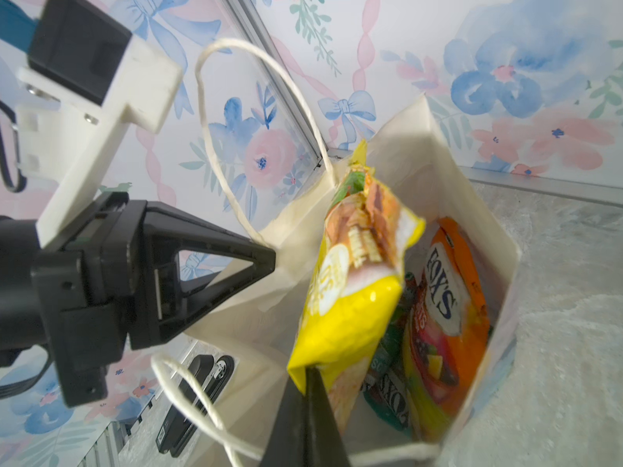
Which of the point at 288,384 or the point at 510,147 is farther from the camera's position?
the point at 510,147

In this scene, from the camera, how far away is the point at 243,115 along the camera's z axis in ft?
1.760

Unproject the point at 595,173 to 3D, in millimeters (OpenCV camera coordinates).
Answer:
(362, -71, 342)

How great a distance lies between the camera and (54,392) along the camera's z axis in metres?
0.439

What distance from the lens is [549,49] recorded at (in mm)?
279

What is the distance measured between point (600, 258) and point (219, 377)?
542 mm

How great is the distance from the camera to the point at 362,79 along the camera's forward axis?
449 mm

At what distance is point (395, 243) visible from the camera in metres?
0.074

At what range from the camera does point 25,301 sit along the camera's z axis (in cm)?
10.6

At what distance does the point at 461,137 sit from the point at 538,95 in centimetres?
10.9

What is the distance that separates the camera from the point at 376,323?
73mm

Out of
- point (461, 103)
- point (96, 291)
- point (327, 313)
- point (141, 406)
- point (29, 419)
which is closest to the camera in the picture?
point (327, 313)

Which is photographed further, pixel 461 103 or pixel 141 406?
pixel 141 406

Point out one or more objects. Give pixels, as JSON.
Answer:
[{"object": "yellow snack packet", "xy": [352, 307]}]

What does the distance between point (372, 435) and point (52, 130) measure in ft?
0.973

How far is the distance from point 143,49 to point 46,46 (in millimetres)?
31

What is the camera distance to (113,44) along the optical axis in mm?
100

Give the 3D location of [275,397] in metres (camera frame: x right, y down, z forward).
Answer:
(-0.024, 0.098, 0.167)
